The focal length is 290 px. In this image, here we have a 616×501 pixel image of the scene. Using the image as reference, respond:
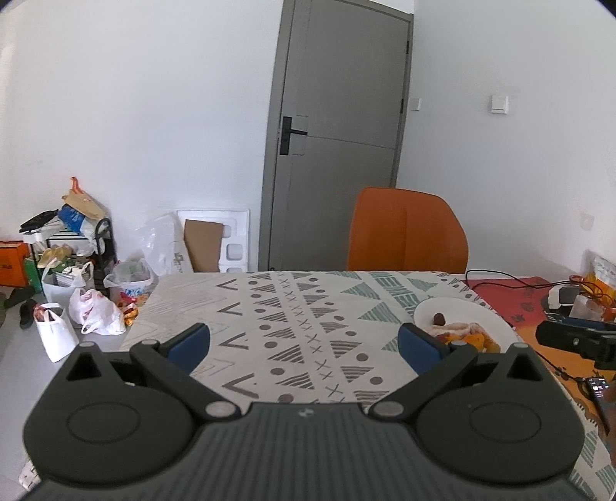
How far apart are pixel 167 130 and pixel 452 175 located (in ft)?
5.283

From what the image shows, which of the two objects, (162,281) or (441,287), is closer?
(162,281)

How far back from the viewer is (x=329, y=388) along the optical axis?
33.7 cm

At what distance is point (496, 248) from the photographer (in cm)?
103.2

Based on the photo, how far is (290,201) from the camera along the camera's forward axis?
1.764 m

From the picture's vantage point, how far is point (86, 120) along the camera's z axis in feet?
4.085

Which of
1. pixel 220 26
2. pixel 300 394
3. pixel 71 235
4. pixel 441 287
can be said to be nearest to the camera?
pixel 300 394

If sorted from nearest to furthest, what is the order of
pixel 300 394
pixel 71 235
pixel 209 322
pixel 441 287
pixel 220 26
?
pixel 300 394 < pixel 209 322 < pixel 441 287 < pixel 220 26 < pixel 71 235

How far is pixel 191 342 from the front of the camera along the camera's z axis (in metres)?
0.113

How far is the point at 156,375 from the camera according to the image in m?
0.069

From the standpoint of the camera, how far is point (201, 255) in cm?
171.3

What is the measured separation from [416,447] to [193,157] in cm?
175.8

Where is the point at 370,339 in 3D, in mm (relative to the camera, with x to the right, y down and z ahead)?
(102, 127, 428)

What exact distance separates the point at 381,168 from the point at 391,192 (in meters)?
0.979

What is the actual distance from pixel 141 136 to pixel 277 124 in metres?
0.832

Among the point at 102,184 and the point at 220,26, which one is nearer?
the point at 220,26

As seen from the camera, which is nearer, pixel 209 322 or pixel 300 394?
pixel 300 394

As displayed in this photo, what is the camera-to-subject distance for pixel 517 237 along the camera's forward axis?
914 millimetres

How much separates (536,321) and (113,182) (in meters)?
2.095

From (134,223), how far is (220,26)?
4.395ft

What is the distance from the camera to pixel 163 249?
58.45 inches

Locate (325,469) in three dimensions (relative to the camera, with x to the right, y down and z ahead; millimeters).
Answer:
(4, 38, 41)

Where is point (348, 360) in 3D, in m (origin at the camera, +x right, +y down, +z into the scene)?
(0.060, 0.145, 0.387)
